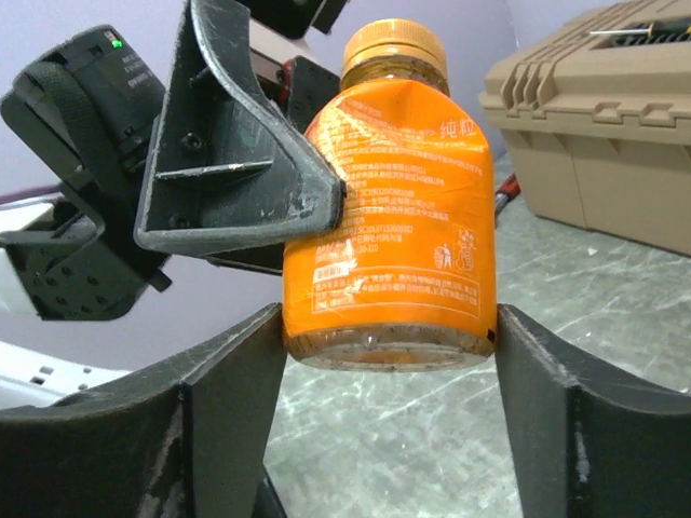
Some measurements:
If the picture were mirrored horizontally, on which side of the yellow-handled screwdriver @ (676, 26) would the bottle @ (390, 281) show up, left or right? right
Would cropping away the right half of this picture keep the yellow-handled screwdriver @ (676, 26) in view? no
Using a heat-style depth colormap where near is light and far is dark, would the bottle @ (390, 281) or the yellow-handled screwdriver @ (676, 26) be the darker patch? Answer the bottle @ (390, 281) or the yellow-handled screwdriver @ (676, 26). the yellow-handled screwdriver
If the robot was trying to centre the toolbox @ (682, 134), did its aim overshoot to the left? yes
